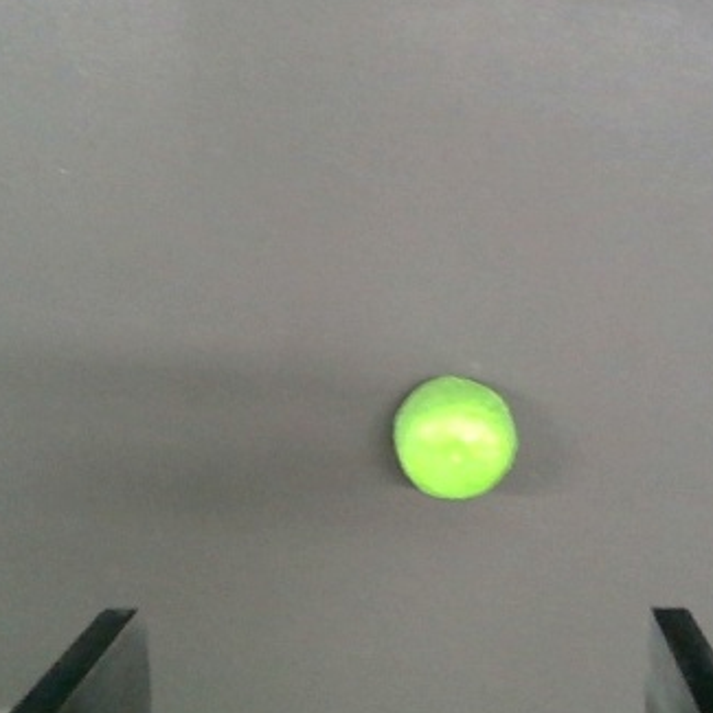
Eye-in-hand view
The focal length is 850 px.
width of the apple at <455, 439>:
75 millimeters.
